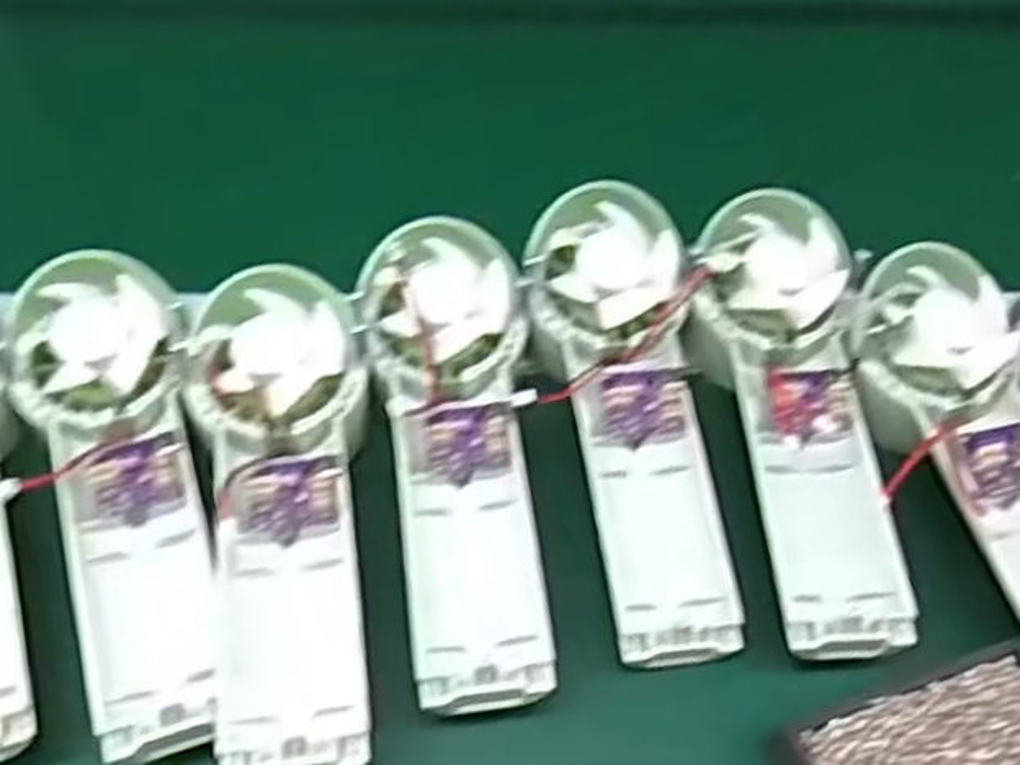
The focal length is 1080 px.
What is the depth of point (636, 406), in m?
0.378
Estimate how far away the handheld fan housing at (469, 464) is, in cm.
37.4
